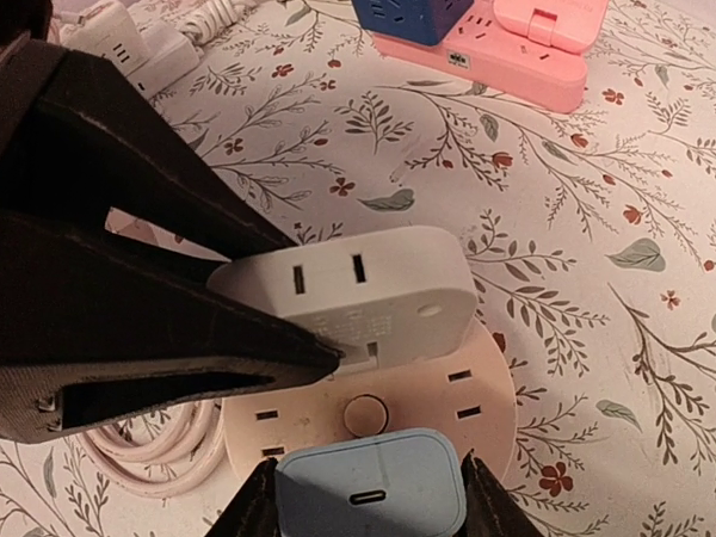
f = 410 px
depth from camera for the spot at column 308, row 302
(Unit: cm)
approx. 8.2 centimetres
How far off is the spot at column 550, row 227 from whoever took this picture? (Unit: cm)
approx. 18.3 centimetres
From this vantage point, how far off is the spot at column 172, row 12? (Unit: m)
approx. 0.383 metres
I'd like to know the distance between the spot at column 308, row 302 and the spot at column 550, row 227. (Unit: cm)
approx. 14.7 centimetres
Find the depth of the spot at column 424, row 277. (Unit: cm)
approx. 8.3 centimetres
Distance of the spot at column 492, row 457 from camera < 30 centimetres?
yes
